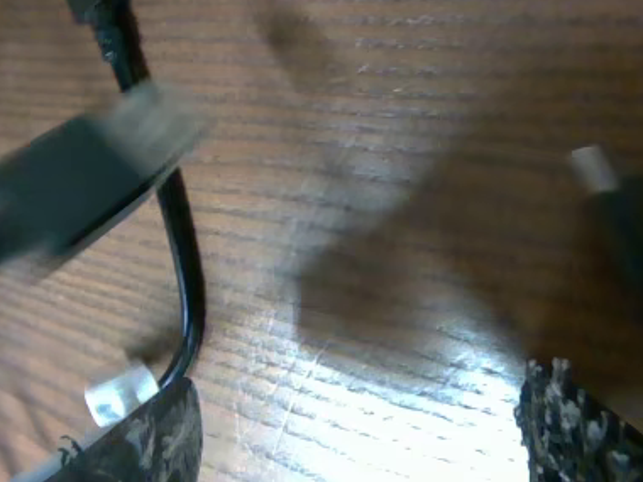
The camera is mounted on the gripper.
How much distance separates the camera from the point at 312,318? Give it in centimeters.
It's roughly 11.2 cm from the lens.
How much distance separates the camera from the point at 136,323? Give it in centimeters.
It's roughly 13.6 cm from the lens.
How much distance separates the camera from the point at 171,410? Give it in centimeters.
It's roughly 9.1 cm from the lens.
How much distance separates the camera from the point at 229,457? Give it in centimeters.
It's roughly 13.0 cm from the lens.
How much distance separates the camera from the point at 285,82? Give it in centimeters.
It's roughly 10.4 cm from the lens.
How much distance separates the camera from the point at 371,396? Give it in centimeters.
It's roughly 10.9 cm from the lens.
